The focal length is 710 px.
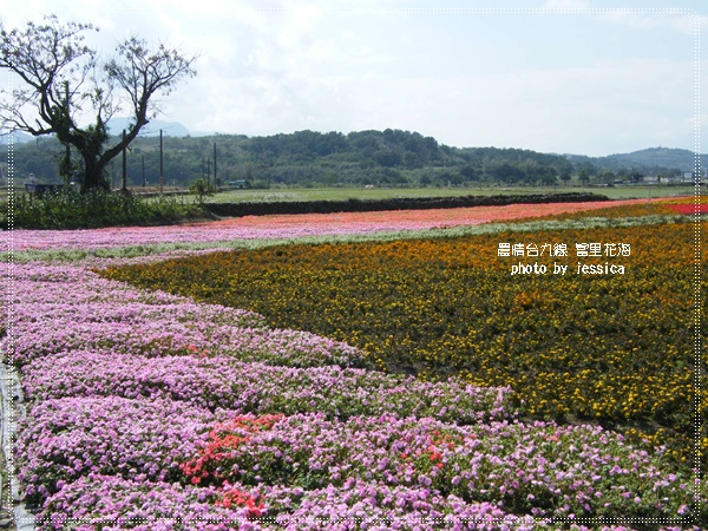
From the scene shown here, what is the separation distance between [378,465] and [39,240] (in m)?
21.2

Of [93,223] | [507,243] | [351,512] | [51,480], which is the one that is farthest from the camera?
[93,223]

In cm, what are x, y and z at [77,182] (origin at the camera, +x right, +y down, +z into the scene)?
(-1698, -510, 4331)

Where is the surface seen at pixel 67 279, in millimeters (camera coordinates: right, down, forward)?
(-6504, 308, 16047)

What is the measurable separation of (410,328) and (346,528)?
19.3 ft

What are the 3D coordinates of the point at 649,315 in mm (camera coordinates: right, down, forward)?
(4615, 783, 11023)

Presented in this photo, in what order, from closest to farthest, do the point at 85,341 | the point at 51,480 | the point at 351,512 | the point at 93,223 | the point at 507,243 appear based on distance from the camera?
the point at 351,512, the point at 51,480, the point at 85,341, the point at 507,243, the point at 93,223

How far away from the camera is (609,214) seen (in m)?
28.0

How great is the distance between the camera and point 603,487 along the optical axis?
6051mm

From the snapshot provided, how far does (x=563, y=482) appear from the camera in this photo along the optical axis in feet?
20.0

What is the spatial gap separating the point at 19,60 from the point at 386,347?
35.1m

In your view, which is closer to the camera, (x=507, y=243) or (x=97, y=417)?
(x=97, y=417)

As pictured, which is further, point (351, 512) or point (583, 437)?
point (583, 437)

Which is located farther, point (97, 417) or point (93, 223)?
point (93, 223)

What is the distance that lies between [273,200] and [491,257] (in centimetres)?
3437

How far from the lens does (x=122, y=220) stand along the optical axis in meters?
33.7

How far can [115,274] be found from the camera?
16.7 metres

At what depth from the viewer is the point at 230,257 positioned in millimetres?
18484

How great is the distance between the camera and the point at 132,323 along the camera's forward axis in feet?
38.6

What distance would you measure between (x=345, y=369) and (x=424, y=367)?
3.58 ft

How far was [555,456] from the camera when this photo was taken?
6664 mm

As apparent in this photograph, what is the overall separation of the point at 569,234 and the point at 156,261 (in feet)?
38.9

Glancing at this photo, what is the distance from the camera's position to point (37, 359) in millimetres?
9875
